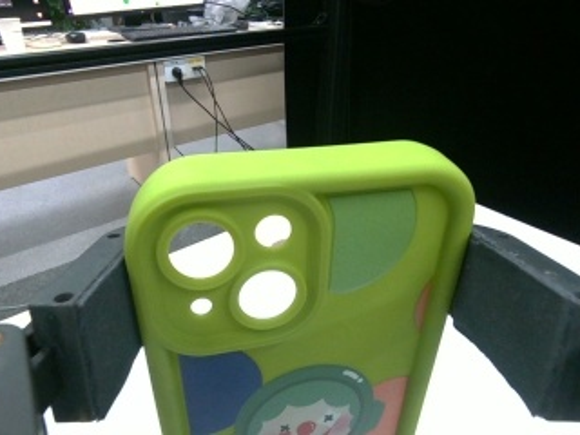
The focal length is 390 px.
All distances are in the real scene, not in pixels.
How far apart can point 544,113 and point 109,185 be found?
76.06 inches

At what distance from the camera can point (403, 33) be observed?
3.817 feet

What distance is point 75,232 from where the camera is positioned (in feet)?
5.608

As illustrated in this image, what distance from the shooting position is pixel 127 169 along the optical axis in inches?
87.69

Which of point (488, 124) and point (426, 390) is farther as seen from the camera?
point (488, 124)

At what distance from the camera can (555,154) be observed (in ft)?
3.191

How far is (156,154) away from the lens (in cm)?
165.0

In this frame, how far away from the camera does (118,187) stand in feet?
6.740

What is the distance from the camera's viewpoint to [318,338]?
0.312 ft

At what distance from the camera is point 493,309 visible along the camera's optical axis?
0.286ft

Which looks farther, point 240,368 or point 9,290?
point 9,290

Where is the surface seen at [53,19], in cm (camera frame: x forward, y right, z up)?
(148.1, -92.4, 77.6)

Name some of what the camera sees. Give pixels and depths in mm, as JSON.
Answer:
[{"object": "lime-green phone case", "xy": [299, 290], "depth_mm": 87}]

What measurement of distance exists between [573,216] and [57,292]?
1183 mm

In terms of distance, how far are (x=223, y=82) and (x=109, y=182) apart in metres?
0.933

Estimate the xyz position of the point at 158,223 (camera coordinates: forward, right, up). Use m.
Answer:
(0.075, -0.026, -0.001)

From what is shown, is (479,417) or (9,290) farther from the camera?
(9,290)

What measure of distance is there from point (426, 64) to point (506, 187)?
0.413 meters
